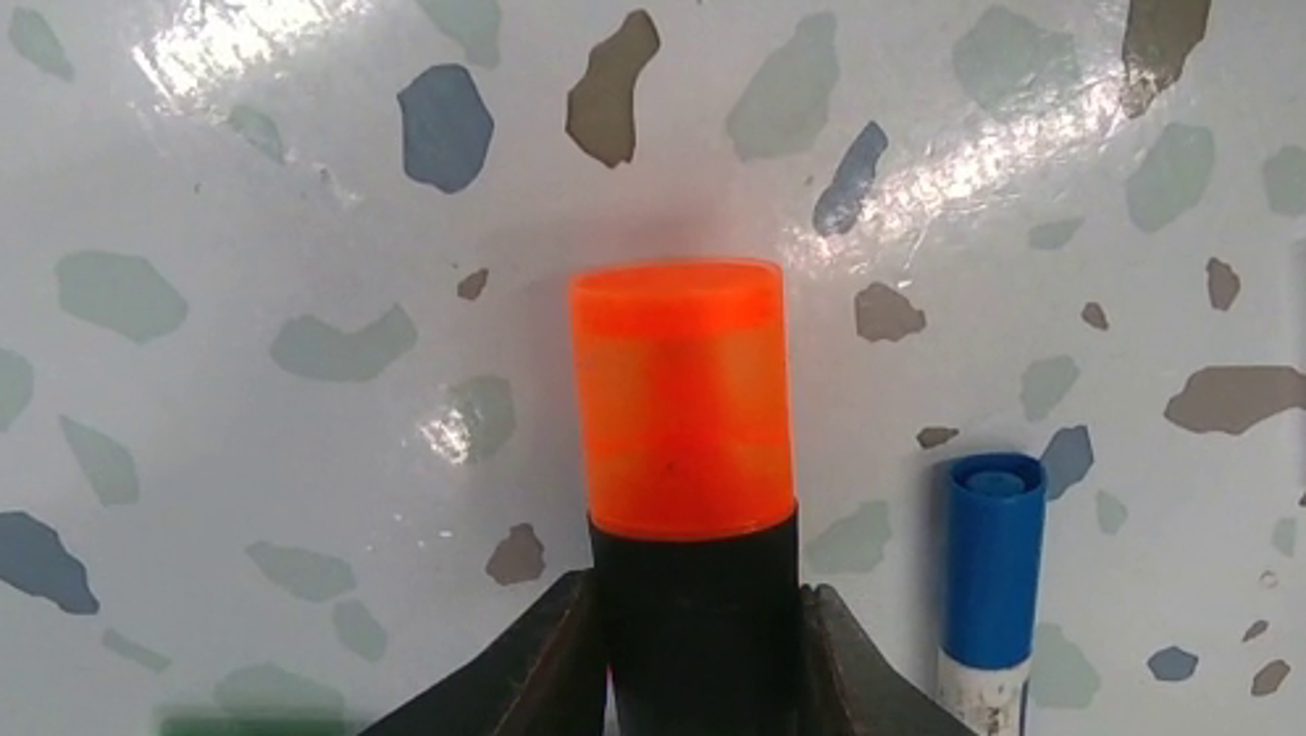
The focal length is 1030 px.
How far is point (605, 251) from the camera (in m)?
0.140
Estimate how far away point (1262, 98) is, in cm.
14.3
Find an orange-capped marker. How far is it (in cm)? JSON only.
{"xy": [679, 340], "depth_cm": 11.9}
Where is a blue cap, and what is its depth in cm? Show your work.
Pixel: (994, 545)
Edges: (991, 669), (998, 454)
Size in the image = sqrt((998 - 991)^2 + (669 - 454)^2) = 215 px
Real size: about 3.4 cm
Distance from the camera = focal length * real size / size in the image = 1030 * 3.4 / 215 = 16.3 cm
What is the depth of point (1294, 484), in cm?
17.1
